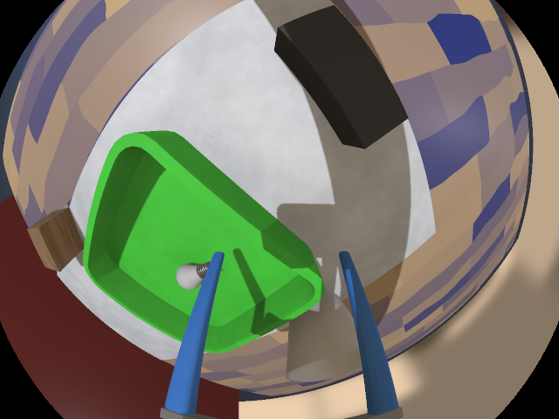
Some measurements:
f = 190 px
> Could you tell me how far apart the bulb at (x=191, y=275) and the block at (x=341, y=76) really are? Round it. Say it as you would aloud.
Seven inches
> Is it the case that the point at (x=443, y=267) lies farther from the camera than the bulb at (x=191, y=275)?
Yes
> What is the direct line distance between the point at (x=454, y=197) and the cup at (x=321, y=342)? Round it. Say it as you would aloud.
Nine inches
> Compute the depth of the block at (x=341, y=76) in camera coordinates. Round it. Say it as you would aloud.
Three inches
